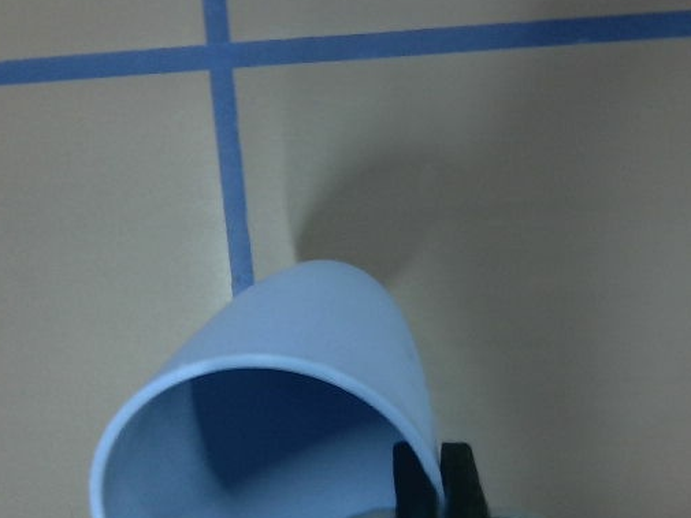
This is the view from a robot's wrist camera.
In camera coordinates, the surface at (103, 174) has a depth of 29.3 centimetres.
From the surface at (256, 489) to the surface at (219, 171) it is 15.1 centimetres.
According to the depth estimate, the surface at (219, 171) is 29.0 centimetres from the camera.
